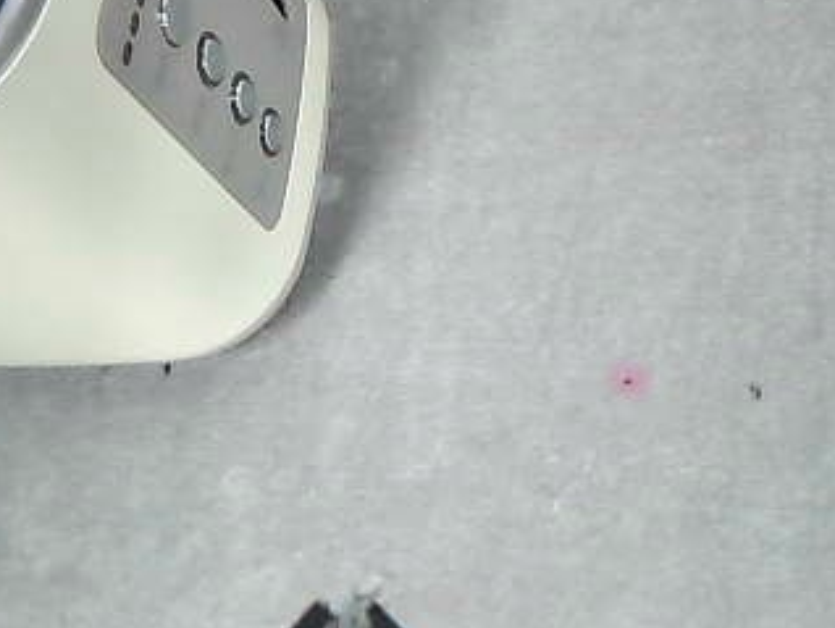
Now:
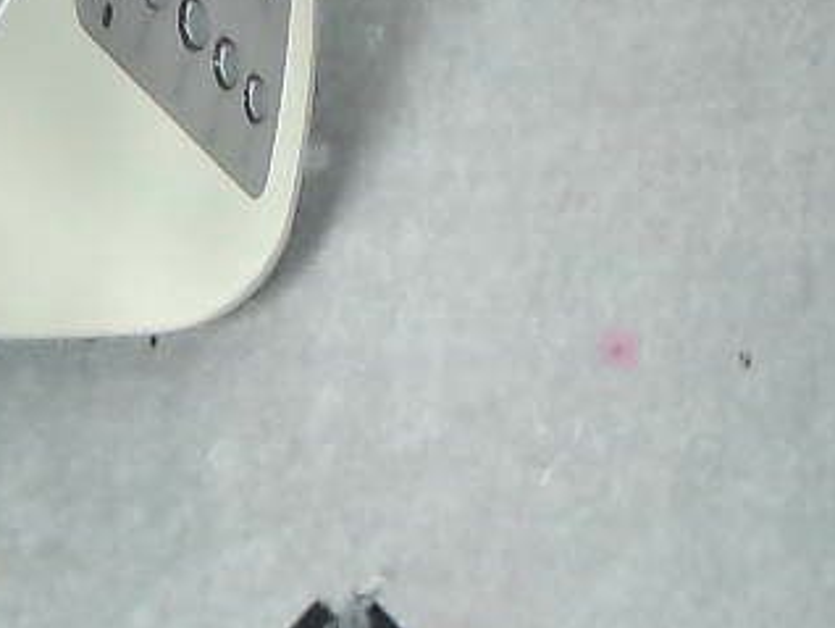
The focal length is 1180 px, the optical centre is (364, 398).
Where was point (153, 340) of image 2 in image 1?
[167, 368]
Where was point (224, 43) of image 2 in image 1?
[241, 78]
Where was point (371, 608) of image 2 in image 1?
on the gripper
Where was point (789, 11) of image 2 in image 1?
[798, 48]
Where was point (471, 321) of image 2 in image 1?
[482, 352]
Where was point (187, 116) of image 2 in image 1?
[204, 150]
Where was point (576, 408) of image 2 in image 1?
[586, 439]
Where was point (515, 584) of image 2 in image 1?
[526, 614]
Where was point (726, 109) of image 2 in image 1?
[735, 143]
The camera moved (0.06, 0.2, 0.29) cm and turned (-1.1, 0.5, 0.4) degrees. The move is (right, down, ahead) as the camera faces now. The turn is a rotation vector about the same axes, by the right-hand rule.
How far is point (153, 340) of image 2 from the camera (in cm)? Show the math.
Same point in image 1: (167, 368)
Lens distortion: small
Corrected for the turn = (167, 368) rotated by (1.1, -0.5, -0.4) degrees = (156, 347)
Disparity in y = 347 − 340 = 7 px, too small to triangulate
Estimated depth ≈ 40.9 cm
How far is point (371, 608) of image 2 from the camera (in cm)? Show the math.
Same point in image 1: it moves with the camera, so can't triangulate
Estimated depth ≈ 12.8 cm
